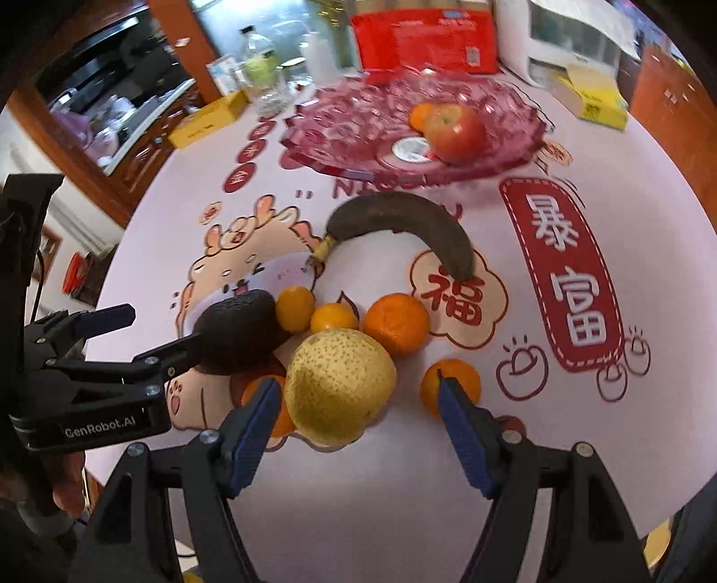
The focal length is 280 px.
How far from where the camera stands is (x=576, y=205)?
213 mm

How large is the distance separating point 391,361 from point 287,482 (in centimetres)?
13.1

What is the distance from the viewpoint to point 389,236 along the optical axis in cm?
23.9

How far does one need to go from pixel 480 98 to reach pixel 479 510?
425mm

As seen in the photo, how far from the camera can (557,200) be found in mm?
220

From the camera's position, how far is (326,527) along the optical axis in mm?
156

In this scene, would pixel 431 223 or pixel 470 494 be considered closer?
pixel 470 494

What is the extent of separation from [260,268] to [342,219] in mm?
95

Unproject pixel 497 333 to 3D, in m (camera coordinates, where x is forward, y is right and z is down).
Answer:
(0.187, 0.104, 0.019)

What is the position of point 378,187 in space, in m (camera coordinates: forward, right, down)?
(0.267, 0.020, -0.127)

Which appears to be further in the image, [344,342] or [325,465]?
[325,465]

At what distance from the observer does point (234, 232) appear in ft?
0.942

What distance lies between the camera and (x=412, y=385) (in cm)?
18.7

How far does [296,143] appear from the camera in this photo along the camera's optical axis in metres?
0.224

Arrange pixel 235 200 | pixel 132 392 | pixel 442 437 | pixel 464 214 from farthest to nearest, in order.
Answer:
pixel 235 200, pixel 464 214, pixel 442 437, pixel 132 392

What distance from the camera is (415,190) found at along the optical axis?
10.07 inches

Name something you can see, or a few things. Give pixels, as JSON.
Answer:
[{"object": "yellow tissue box", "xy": [591, 98]}, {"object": "red package", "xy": [426, 40]}, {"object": "table", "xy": [628, 268]}, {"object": "clear bottle", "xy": [260, 67]}]

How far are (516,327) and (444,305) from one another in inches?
2.39
